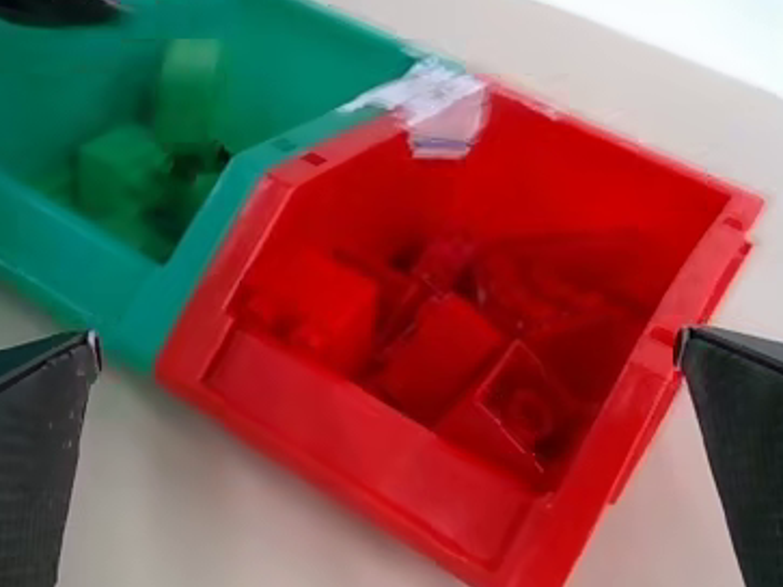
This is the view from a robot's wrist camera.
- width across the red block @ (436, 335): 12.1 centimeters
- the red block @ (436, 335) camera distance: 24.4 centimeters
